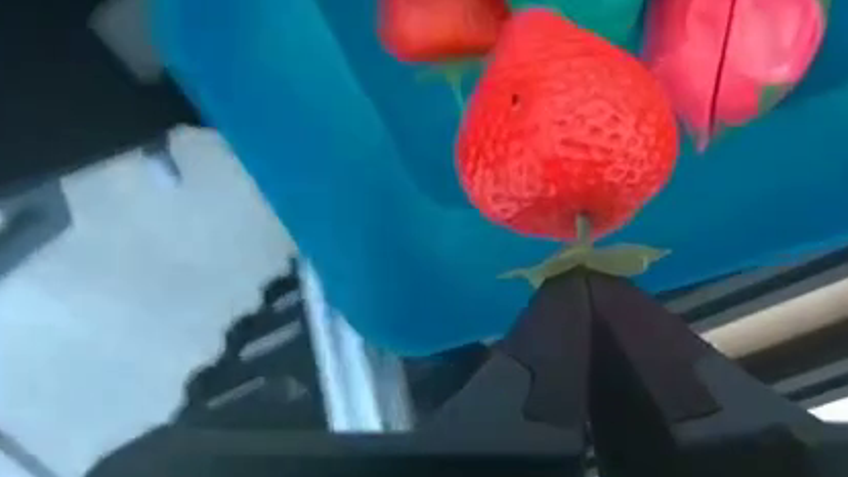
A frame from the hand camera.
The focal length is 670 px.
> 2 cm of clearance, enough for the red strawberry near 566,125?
No.
